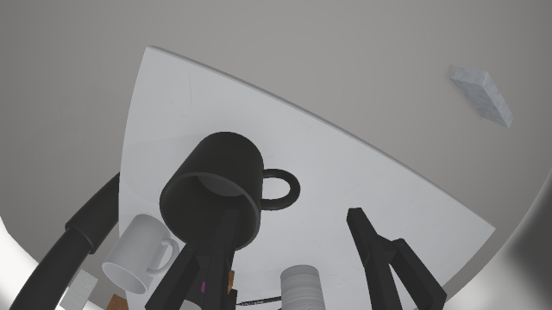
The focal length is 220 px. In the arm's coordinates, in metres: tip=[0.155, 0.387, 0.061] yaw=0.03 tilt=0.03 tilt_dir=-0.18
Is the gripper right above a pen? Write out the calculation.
Pen: pixel (260, 301)
Spot straight below the gripper: (284, 144)
Gap right in the image ~ -0.044 m
Gap up in the image ~ -0.336 m
Image right, in the arm's axes = (cos(yaw), sin(yaw)) = (cos(0.03), sin(0.03)) = (1.000, 0.030)
Image up, in the arm's axes = (-sin(yaw), cos(yaw)) = (-0.030, 1.000)
Move = gap right * image right + gap up * image up = -0.044 * (1.000, 0.030) + (-0.336) * (-0.030, 1.000) = (-0.034, -0.337) m
Target = tip + move = (0.155, 0.387) + (-0.034, -0.337) = (0.121, 0.050) m
Length of the move = sqrt((-0.034)**2 + (-0.337)**2) = 0.339 m
Lined up (within 0.02 m)? 0.339 >= 0.02, so no
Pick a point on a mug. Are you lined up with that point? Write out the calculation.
Mug: pixel (211, 196)
Spot straight below the gripper: (284, 144)
Gap right in the image ~ -0.089 m
Gap up in the image ~ -0.061 m
Image right, in the arm's axes = (cos(yaw), sin(yaw)) = (cos(0.03), sin(0.03)) = (1.000, 0.030)
Image up, in the arm's axes = (-sin(yaw), cos(yaw)) = (-0.030, 1.000)
Move = gap right * image right + gap up * image up = -0.089 * (1.000, 0.030) + (-0.061) * (-0.030, 1.000) = (-0.087, -0.064) m
Target = tip + move = (0.155, 0.387) + (-0.087, -0.064) = (0.068, 0.323) m
Length of the move = sqrt((-0.087)**2 + (-0.064)**2) = 0.108 m
Lined up (within 0.02 m)? 0.108 >= 0.02, so no
